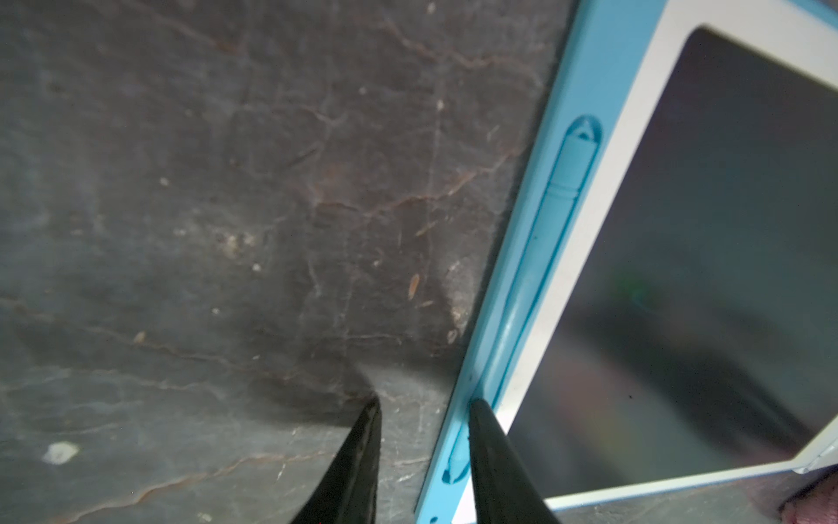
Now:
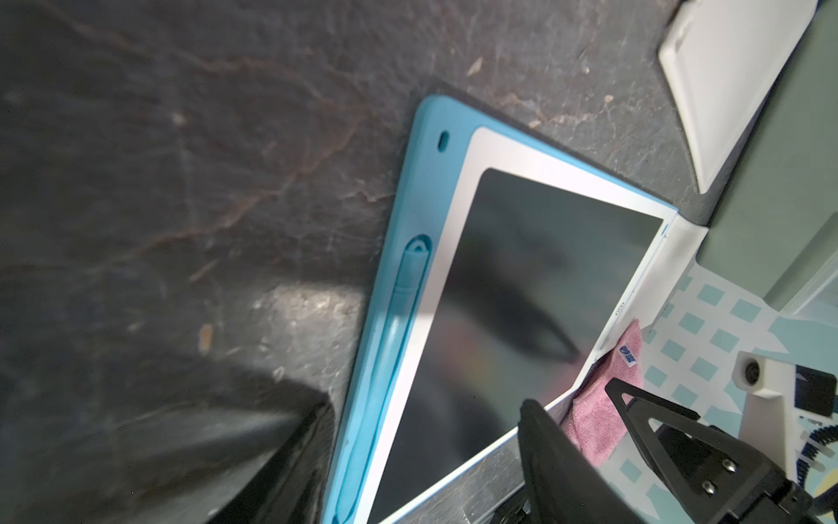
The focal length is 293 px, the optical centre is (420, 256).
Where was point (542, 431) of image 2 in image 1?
on the gripper
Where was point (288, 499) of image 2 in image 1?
on the gripper
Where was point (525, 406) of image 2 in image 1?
on the gripper
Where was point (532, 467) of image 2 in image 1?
on the gripper
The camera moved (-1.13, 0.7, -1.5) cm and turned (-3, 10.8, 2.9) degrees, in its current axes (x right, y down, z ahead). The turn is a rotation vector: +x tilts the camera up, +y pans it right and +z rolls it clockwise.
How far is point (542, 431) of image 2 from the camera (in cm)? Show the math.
Same point in image 1: it moves with the camera, so can't triangulate
Estimated depth ≈ 7.9 cm
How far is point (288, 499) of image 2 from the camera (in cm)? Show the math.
Same point in image 1: it moves with the camera, so can't triangulate
Estimated depth ≈ 6.9 cm
